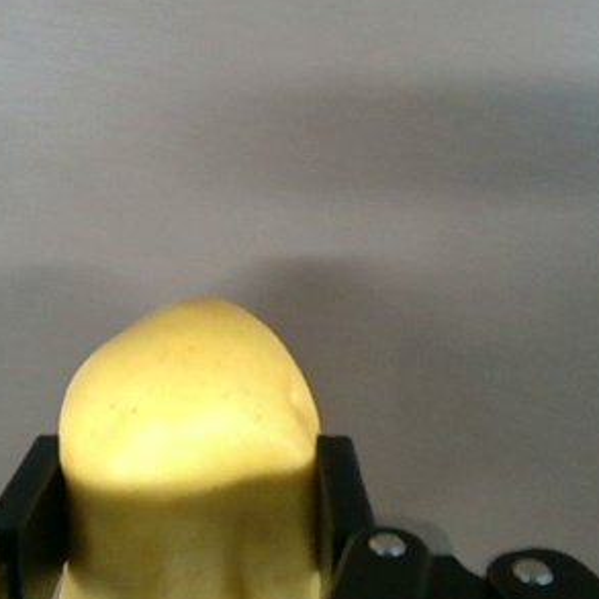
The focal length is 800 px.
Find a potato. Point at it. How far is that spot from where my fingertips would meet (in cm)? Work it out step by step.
Where the fingertips would meet: at (193, 512), depth ≈ 16.4 cm
Potato: at (189, 420), depth ≈ 13.4 cm
Forward = object depth − fingertip depth = 13.4 − 16.4 = -3.0 cm
Right of the fingertips ≈ 0.1 cm
Down from the fingertips ≈ -2.7 cm
Straight-line distance = √(forward² + right² + down²) = √((-3.0)² + 0.1² + (-2.7)²) = 4.0 cm
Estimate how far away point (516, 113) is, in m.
0.21
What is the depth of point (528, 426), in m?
0.22
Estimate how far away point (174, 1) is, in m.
0.21
